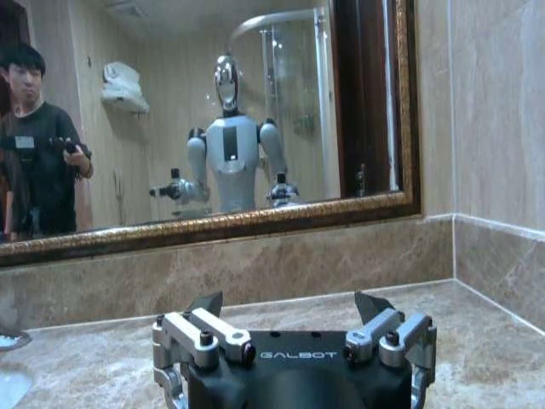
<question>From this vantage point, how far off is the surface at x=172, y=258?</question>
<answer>roughly 70 centimeters</answer>
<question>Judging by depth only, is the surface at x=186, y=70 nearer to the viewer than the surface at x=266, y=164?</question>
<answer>no</answer>
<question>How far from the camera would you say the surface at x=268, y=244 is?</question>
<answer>roughly 69 centimeters</answer>
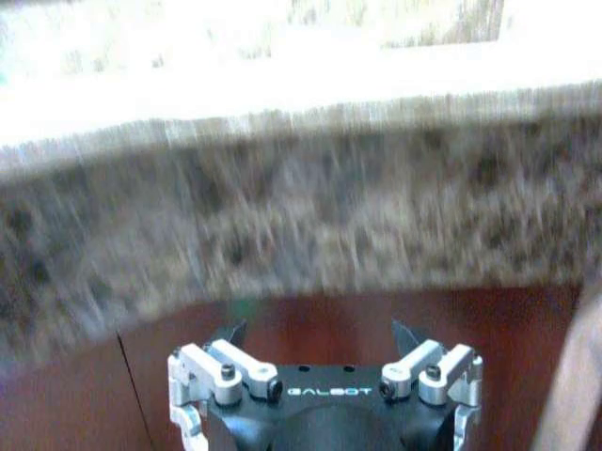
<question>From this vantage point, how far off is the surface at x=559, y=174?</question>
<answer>roughly 36 centimeters</answer>
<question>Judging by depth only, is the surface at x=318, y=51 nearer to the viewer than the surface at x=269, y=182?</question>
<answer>no</answer>
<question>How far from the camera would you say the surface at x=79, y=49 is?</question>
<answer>roughly 68 centimeters</answer>
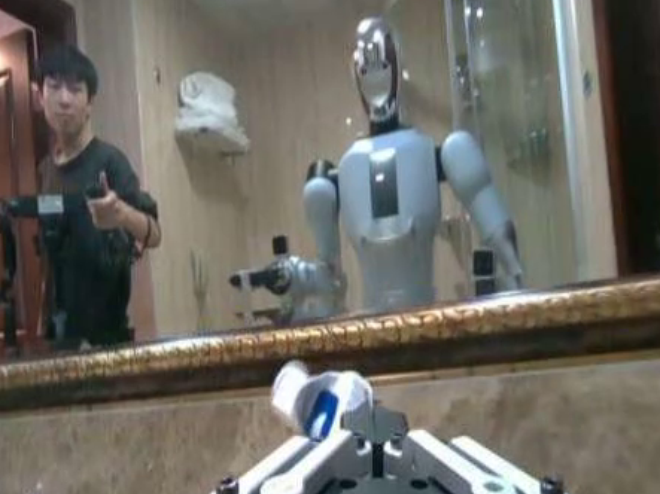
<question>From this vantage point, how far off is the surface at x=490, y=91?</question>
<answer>roughly 249 centimeters</answer>
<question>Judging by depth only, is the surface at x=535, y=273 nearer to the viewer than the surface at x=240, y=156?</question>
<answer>yes</answer>
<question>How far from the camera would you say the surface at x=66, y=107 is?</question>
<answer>roughly 165 centimeters</answer>
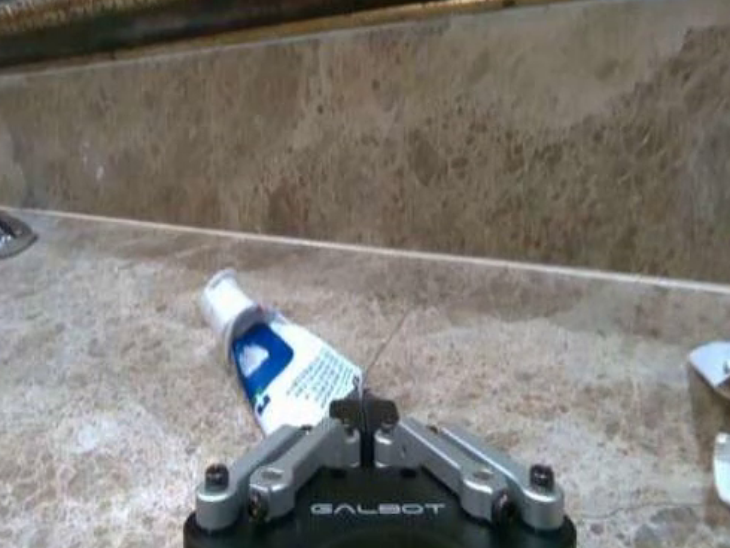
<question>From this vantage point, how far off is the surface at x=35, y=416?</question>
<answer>roughly 29 centimeters</answer>
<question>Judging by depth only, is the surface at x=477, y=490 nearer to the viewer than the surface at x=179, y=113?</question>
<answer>yes</answer>
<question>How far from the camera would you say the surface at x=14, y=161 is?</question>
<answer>roughly 56 centimeters</answer>
